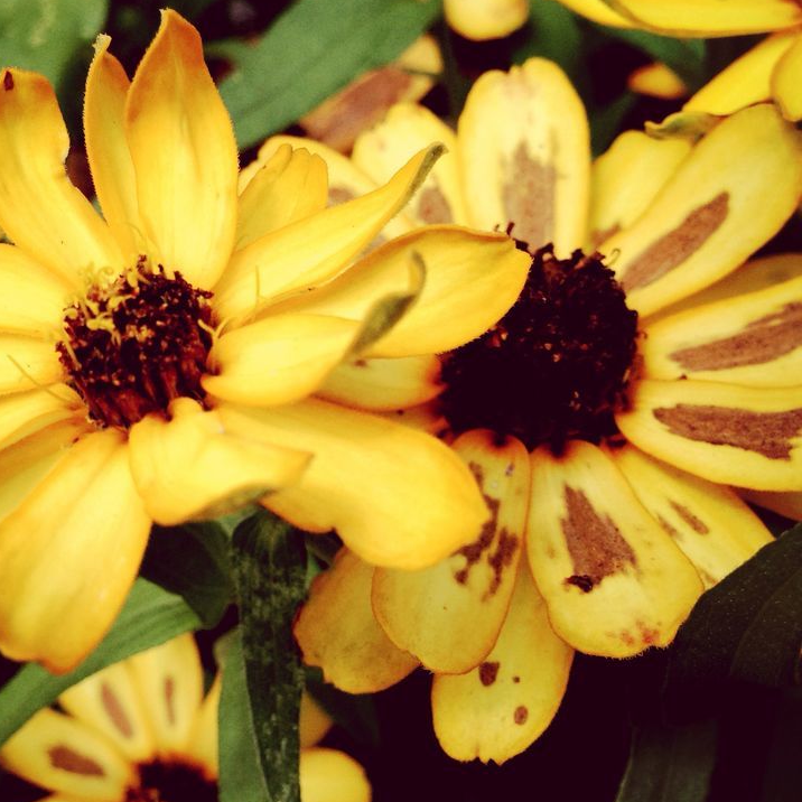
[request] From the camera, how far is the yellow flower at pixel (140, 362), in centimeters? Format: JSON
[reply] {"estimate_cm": 10.9}
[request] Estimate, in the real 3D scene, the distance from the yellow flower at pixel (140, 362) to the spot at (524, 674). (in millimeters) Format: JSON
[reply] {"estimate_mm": 30}
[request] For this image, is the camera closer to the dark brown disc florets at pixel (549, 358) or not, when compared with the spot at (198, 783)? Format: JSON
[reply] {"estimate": true}
